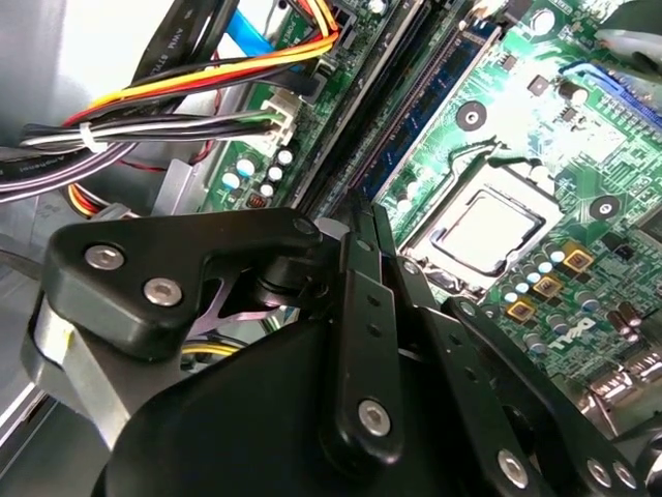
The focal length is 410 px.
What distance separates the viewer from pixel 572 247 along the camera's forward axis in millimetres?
188

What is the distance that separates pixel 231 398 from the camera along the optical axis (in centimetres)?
6.3

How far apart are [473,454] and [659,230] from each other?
0.576 feet

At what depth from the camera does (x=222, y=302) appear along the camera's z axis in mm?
103

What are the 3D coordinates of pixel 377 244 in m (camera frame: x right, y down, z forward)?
(0.015, 0.000, 0.131)

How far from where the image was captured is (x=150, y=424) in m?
0.055

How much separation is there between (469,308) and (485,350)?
0.054ft

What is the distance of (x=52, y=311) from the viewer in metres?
0.072

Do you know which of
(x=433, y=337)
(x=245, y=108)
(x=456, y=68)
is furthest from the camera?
(x=245, y=108)

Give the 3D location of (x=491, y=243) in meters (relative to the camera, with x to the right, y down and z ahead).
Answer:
(0.075, -0.001, 0.189)

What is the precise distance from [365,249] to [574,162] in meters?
0.110

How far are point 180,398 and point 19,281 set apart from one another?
0.420 ft

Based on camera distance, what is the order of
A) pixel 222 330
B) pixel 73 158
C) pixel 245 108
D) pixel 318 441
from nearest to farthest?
pixel 318 441
pixel 73 158
pixel 245 108
pixel 222 330

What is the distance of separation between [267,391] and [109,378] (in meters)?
0.025

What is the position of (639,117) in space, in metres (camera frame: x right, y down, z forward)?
(0.121, -0.050, 0.158)

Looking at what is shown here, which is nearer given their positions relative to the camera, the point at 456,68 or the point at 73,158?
the point at 73,158

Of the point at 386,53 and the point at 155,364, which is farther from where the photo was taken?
the point at 386,53

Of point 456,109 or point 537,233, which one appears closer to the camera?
point 456,109

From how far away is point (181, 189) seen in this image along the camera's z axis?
0.200 metres

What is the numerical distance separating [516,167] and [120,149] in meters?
0.153

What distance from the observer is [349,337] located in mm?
78

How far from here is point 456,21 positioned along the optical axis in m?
0.142

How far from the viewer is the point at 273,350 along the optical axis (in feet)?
0.250
